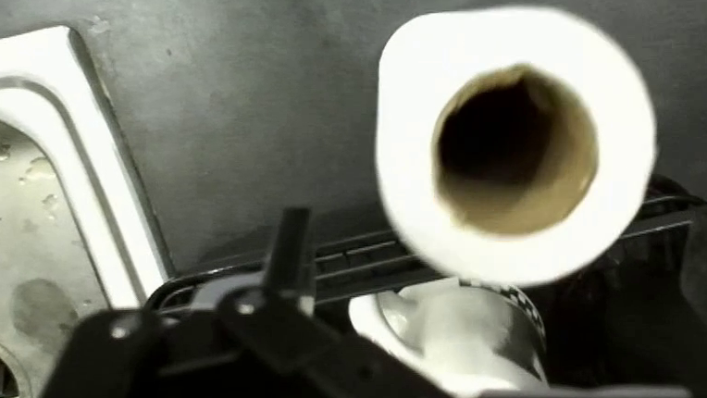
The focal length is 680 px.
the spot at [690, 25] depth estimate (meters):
0.338
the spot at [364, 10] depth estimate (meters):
0.350
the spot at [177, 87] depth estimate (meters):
0.373
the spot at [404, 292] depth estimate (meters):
0.336
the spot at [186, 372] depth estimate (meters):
0.111
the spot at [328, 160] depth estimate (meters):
0.379
